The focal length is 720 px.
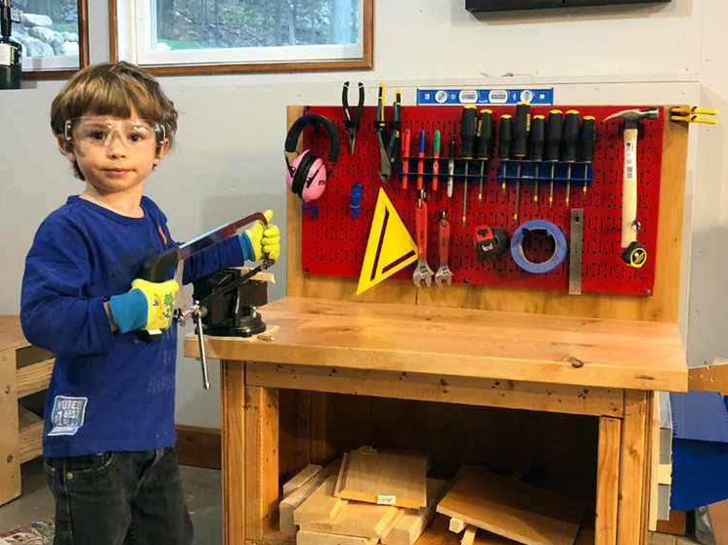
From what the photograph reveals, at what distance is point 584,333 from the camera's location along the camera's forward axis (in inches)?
58.8

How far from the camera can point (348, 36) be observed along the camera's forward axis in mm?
2410

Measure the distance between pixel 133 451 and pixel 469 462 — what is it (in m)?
0.95

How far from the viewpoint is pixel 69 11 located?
8.85 feet

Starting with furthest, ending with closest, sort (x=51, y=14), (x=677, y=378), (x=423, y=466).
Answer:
(x=51, y=14) > (x=423, y=466) > (x=677, y=378)

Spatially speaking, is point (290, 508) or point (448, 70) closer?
point (290, 508)

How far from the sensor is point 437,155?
1.72 meters

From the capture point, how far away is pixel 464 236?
176 cm

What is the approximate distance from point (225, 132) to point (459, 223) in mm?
1014

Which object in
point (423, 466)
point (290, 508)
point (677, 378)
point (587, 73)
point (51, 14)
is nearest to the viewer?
point (677, 378)

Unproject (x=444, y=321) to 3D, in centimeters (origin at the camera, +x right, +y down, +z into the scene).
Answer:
(18, 11, 160)

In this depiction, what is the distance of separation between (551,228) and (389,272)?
40 centimetres

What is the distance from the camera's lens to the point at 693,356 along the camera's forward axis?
216cm

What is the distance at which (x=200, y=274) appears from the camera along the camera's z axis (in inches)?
58.9

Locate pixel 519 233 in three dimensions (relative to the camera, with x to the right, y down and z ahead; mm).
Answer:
(364, -90, 1696)

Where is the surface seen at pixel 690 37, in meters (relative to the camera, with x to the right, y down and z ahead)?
(0.91, -0.66, 2.03)

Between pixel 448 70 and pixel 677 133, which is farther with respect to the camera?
pixel 448 70

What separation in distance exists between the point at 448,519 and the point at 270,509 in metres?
0.41

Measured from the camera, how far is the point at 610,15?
2.08 metres

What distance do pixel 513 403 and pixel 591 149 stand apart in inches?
25.5

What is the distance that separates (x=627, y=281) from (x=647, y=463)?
1.66ft

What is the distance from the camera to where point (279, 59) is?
2449 mm

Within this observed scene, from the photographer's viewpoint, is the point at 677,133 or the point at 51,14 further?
the point at 51,14
